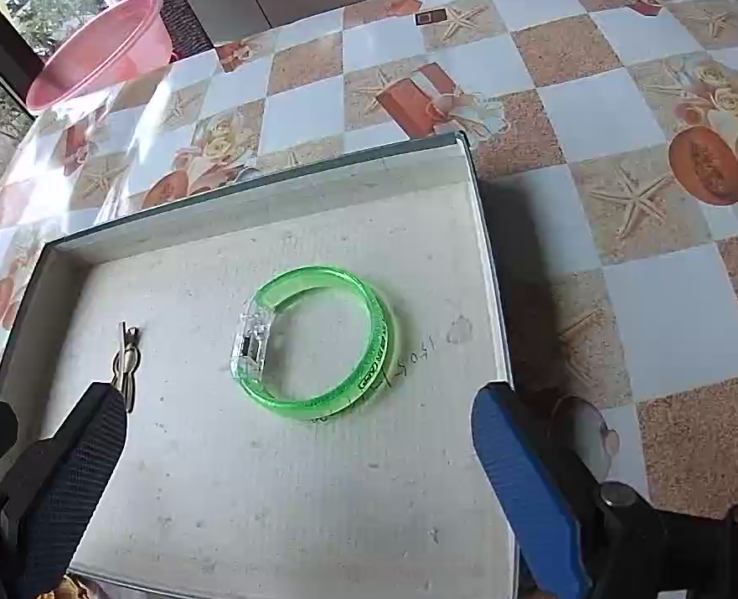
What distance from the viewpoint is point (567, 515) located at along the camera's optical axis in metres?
0.079

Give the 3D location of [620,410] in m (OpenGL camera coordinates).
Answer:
(0.104, -0.047, -0.190)

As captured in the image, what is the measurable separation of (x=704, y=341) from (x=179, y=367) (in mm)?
258

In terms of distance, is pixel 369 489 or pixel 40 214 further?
pixel 40 214

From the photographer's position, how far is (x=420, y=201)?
0.893 feet

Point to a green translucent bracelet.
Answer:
(318, 346)

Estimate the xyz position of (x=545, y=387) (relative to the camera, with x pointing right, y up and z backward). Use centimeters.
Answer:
(7.5, -3.7, -20.6)

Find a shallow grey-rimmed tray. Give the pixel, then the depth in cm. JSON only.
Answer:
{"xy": [497, 319], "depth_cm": 20.1}

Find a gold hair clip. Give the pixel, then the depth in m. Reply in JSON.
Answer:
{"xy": [126, 363], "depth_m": 0.274}

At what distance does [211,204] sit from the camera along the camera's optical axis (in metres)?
0.286

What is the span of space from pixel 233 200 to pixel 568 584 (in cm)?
26.0

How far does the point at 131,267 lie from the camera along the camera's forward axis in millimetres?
317

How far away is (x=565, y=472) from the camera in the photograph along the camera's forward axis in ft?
0.292

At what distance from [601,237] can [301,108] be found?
8.92 inches

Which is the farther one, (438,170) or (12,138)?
(12,138)

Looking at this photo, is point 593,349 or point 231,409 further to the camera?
point 231,409

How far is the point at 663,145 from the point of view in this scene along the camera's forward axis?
240mm

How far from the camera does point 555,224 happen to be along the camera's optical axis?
0.794 ft

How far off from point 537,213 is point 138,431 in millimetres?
235

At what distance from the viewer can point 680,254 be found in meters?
0.212
